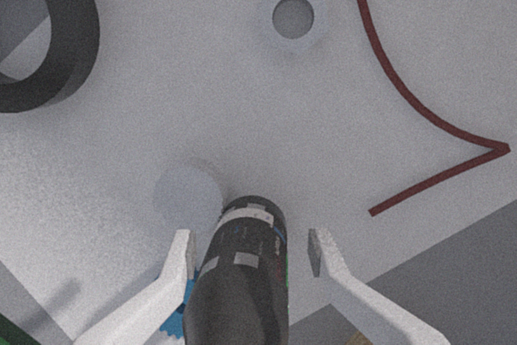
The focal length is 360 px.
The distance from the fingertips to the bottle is 2.7 cm.
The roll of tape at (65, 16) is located 17.7 cm from the end effector's fingertips.
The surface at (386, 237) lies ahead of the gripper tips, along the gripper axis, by 8.8 cm.
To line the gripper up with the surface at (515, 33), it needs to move 15.9 cm right.
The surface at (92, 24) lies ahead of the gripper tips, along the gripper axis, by 12.5 cm.
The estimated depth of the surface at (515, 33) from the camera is 21.7 cm.
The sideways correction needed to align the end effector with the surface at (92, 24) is 10.0 cm left.
